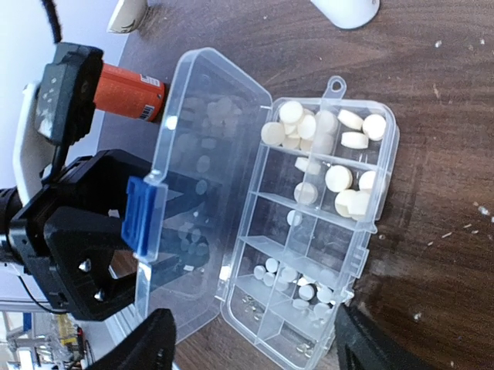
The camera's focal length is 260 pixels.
For the white cup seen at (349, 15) to come late in a sideways sweep across the picture, which side should the sweep start on, left or right? Left.
Suppose the picture is mirrored top-to-bottom. Is the lid then to the right or left of the white cup? Left.
In standard image coordinates, where y grows downward, which of the lid or the white cup has the smaller y value? The white cup.
